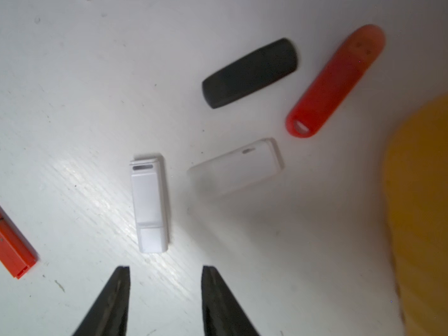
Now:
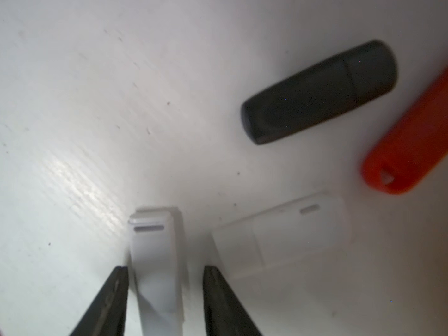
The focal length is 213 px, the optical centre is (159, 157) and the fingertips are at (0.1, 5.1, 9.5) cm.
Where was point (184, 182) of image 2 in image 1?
[166, 137]
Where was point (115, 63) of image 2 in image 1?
[120, 61]
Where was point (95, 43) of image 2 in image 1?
[108, 49]
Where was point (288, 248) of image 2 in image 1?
[237, 179]
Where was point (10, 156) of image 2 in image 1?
[51, 124]
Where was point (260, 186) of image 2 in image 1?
[218, 138]
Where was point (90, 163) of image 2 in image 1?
[104, 127]
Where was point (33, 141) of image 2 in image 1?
[67, 113]
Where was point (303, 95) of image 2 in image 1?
[240, 75]
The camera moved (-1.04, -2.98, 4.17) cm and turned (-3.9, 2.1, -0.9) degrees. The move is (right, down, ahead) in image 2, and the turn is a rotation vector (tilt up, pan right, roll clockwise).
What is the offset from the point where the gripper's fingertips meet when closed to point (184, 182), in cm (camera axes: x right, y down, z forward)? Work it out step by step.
Match in image 1: (166, 137)
Lens distortion: small
With the camera's turn undone = (166, 137) rotated by (3.9, -2.1, 0.9) degrees = (159, 122)
Disparity in y = 122 − 182 = -60 px
Pixels from centre = 122 − 157 = -35 px
Depth = (focal length × move down − pixels from centre × move ahead) / disparity = (213 × (-2.98) − (-35) × 4.17) / (-60) = (-634.74 − (-145.95)) / (-60) = -488.79 / (-60) = 8.1 cm
Right of the camera = (x − centre x) × depth / focal length = (184 − 159) × 8.1 / 213 = 1.0 cm
Down from the camera = (y − centre y) × depth / focal length = (182 − 157) × 8.1 / 213 = 1.0 cm
From the fingertips = (right, down, depth) − fingertips = (1.0, 1.0, 8.1) − (0.1, 5.1, 9.5) = (0.9, -4.1, -1.4) cm
Is that point where the fingertips would close? no
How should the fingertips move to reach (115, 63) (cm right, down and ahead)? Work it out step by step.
Match in image 1: (120, 61)
Lens distortion: small, but non-square pixels can throw off triangulation
Depth by eye ≈ 8.2 cm
Right of the camera ≈ -1.7 cm
Down from the camera ≈ -3.4 cm
From the fingertips = (right, down, depth) − fingertips = (-1.7, -3.4, 8.2) − (0.1, 5.1, 9.5) = (-1.8, -8.5, -1.3) cm
Is that point where the fingertips would close? no
